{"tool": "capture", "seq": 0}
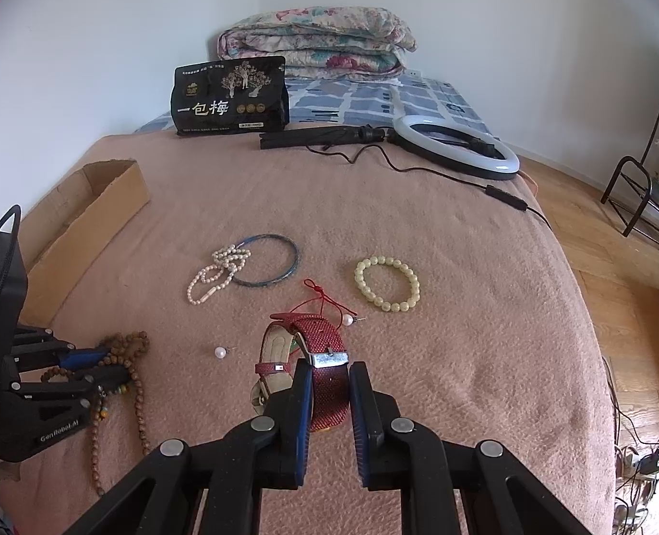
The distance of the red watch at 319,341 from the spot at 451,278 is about 0.190 m.
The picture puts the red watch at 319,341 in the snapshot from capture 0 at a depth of 0.119 m.
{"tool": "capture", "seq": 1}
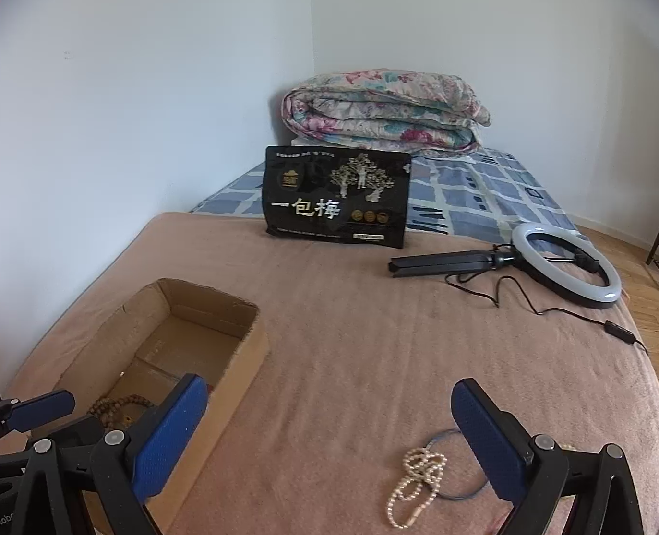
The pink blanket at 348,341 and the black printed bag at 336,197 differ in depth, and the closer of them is the pink blanket.
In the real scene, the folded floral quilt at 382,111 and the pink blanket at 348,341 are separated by 0.898 m, point to point.
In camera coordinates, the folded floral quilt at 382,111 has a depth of 0.930 m.
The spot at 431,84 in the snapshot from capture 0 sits 1.101 m from the camera.
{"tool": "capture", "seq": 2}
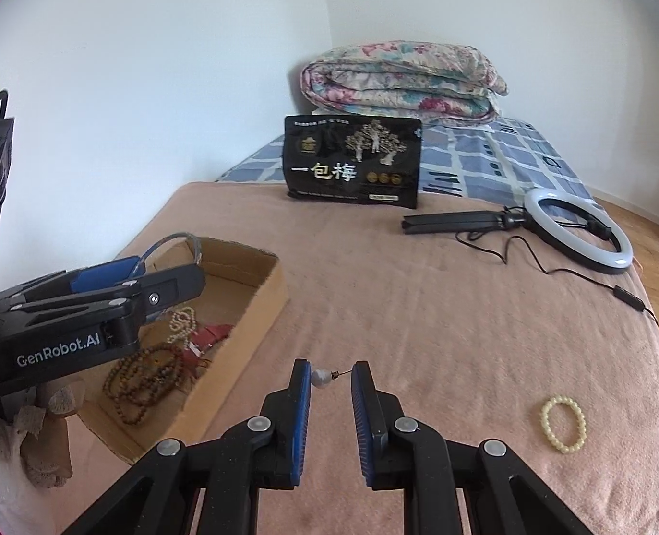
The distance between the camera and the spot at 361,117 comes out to 0.435 m.
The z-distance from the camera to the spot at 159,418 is 0.235 m.
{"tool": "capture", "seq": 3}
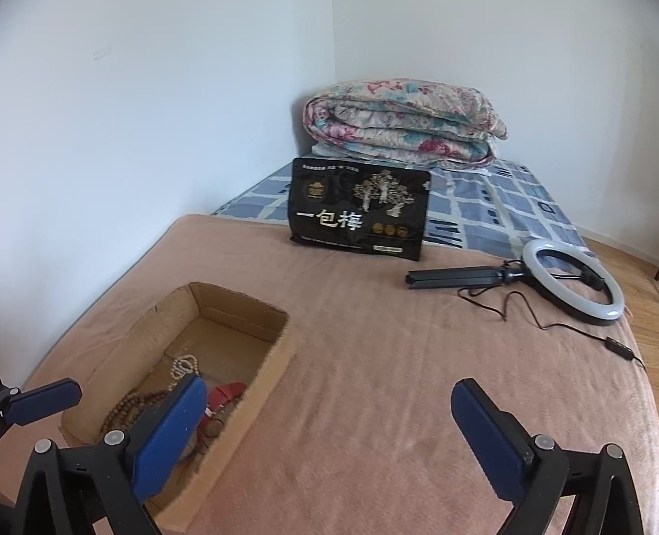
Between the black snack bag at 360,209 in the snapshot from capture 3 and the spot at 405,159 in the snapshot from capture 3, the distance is 0.661 m.
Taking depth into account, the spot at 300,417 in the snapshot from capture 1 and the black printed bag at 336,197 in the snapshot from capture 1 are 0.330 m apart.
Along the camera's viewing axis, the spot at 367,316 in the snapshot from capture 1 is 0.350 m out.
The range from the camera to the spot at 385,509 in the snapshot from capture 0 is 0.133 m.
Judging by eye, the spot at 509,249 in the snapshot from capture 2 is 0.383 m from the camera.
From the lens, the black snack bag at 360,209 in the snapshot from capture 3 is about 0.486 m away.
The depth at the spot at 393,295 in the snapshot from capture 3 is 0.423 m.
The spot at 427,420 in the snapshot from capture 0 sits 0.174 m from the camera.
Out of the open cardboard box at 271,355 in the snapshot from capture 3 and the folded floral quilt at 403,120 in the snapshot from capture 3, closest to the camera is the open cardboard box.
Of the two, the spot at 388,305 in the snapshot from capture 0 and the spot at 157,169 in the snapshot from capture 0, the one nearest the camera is the spot at 388,305 in the snapshot from capture 0.
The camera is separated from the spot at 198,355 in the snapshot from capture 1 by 0.299 m.
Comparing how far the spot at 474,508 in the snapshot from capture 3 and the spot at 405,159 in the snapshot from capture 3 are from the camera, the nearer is the spot at 474,508 in the snapshot from capture 3.
